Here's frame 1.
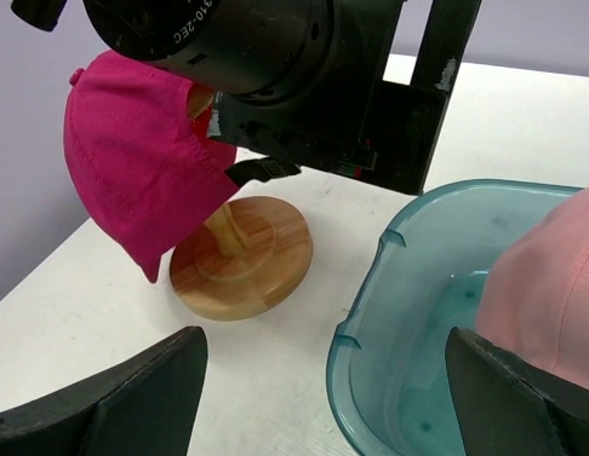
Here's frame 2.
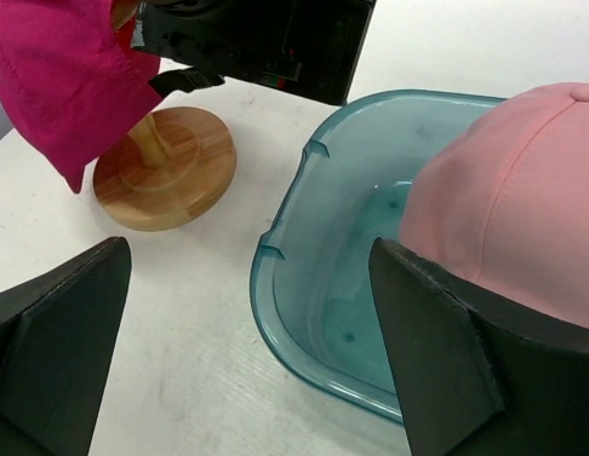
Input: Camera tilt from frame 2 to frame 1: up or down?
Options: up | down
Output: up
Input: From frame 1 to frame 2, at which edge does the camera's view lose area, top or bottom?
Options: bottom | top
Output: top
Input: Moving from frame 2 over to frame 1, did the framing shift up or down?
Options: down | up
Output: up
